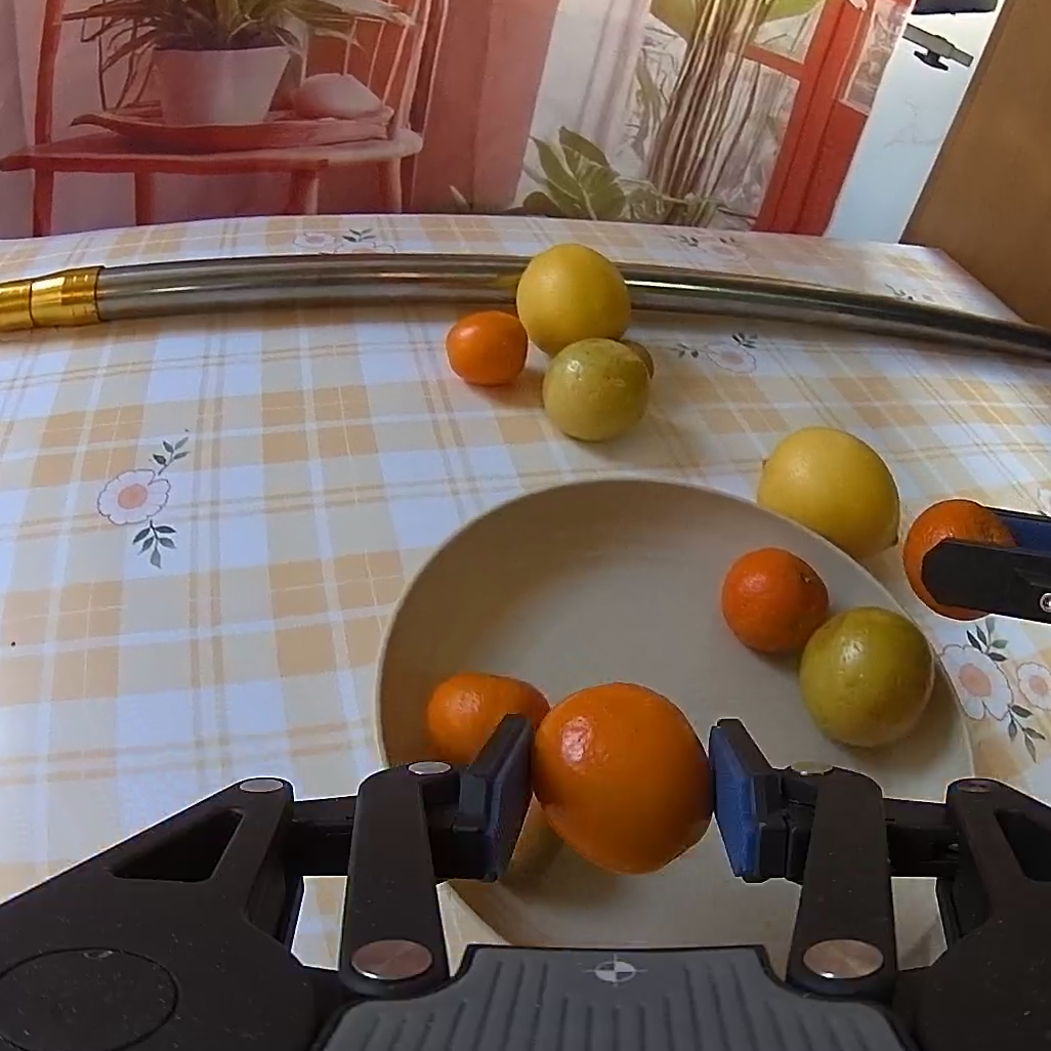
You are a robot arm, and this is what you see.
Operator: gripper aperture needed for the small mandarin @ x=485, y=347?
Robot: About 3.8 centimeters
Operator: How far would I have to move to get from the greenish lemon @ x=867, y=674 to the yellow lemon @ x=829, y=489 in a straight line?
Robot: About 8.8 centimeters
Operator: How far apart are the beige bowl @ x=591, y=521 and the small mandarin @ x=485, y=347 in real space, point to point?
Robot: About 11.1 centimeters
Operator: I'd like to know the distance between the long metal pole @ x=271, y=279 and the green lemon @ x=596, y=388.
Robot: About 18.5 centimeters
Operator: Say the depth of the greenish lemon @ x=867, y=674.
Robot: About 23.6 centimeters
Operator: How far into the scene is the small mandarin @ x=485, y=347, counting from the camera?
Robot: About 33.9 centimeters
